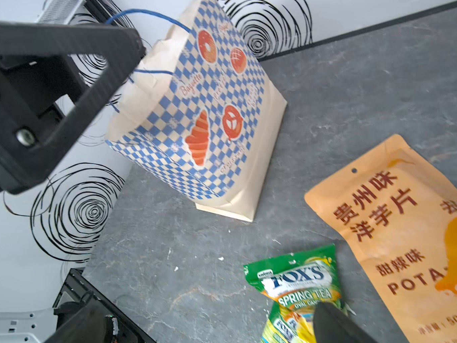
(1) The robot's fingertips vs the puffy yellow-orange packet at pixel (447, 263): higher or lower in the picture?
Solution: Lower.
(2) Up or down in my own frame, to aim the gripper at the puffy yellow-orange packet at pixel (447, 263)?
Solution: Down.
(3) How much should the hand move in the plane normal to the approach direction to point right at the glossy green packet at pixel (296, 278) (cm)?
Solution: 12.6 centimetres right, 16.2 centimetres down.
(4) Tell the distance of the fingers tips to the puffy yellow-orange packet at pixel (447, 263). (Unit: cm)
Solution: 31.1 centimetres.
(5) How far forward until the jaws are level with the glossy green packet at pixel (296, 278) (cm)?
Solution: 16.3 centimetres.
